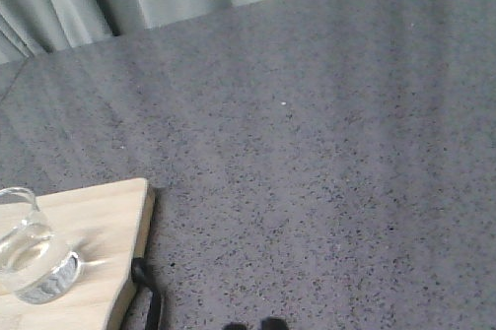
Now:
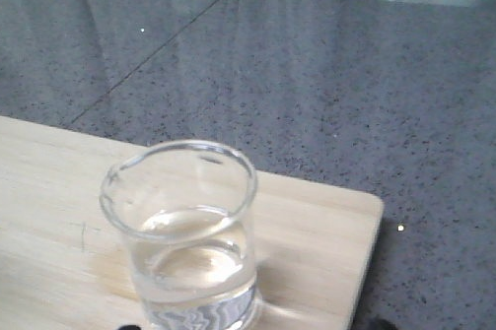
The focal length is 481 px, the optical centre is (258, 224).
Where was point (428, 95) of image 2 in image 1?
[180, 95]
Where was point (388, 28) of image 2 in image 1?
[149, 52]
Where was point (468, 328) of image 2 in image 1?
[207, 229]
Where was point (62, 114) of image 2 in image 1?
out of view
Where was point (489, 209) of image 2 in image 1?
[218, 159]
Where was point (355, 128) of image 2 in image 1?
[135, 137]
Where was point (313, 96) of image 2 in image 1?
[104, 124]
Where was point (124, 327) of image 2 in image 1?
on the gripper
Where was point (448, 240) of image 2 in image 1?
[195, 187]
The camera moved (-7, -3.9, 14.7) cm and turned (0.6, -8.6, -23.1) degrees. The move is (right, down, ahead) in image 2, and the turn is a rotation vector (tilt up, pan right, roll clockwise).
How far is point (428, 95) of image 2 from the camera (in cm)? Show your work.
In image 1: (180, 95)
Lens distortion: small
Corrected for the turn = (180, 95) rotated by (-0.6, 8.6, 23.1) degrees = (306, 95)
Disparity in x = 306 - 428 = -122 px
Pixels from centre = 306 - 258 = 48 px
Depth = (focal length * move right - pixels from centre * move ahead) / disparity = (481 * (-7) - 48 * 14.7) / (-122) = (-3367 - 705.6) / (-122) = -4072.6 / (-122) = 33.4 cm
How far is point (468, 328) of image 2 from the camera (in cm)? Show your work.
In image 1: (207, 229)
Lens distortion: small
Corrected for the turn = (207, 229) rotated by (-0.6, 8.6, 23.1) degrees = (279, 228)
Disparity in x = 279 - 468 = -189 px
Pixels from centre = 279 - 258 = 21 px
Depth = (focal length * move right - pixels from centre * move ahead) / disparity = (481 * (-7) - 21 * 14.7) / (-189) = (-3367 - 308.7) / (-189) = -3675.7 / (-189) = 19.4 cm
